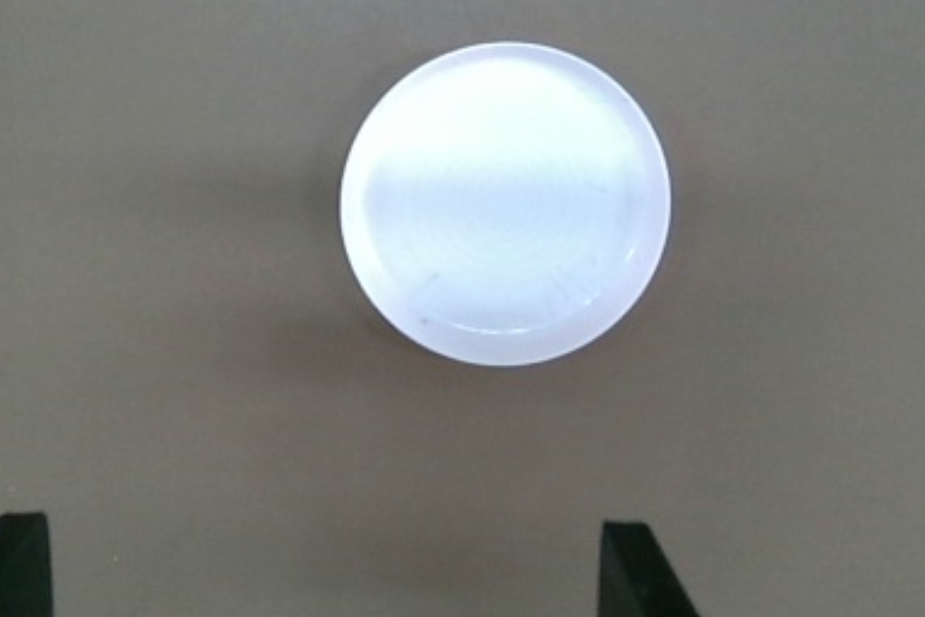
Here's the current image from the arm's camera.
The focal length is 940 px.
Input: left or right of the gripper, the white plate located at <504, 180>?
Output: right
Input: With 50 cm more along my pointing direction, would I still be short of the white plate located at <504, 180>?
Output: nope
